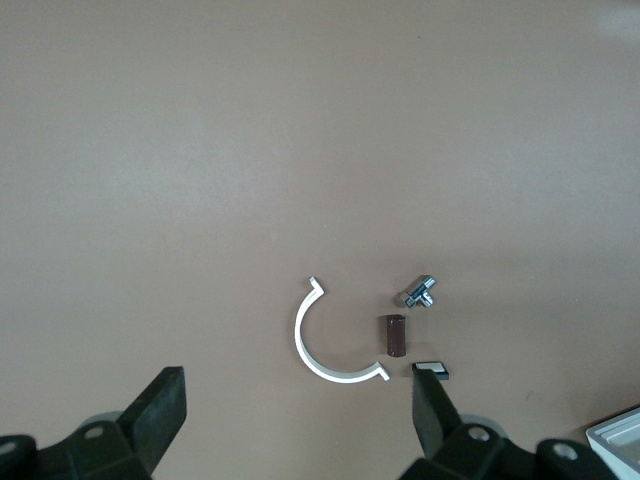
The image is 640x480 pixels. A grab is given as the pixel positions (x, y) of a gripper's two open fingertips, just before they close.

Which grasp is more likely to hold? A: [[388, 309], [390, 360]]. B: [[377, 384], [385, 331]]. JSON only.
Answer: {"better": "A", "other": "finger_hits_object"}

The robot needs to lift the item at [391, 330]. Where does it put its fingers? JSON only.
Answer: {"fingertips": [[379, 333], [409, 334]]}

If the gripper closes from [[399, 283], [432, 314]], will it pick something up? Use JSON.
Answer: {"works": true}

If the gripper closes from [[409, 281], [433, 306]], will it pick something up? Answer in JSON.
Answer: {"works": true}

